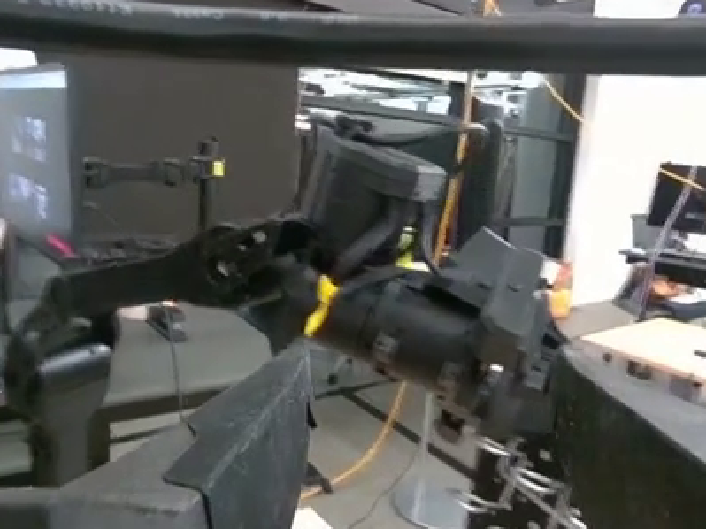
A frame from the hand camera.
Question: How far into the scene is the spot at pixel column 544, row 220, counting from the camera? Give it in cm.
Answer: 543.2cm.

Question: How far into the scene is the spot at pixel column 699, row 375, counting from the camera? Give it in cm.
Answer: 200.3cm.

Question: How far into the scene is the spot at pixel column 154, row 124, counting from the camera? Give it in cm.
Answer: 312.2cm.

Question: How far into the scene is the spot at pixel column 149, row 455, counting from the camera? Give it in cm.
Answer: 6.5cm.

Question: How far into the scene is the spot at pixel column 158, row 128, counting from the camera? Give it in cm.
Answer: 313.5cm.

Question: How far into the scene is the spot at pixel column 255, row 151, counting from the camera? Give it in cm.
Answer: 344.5cm.

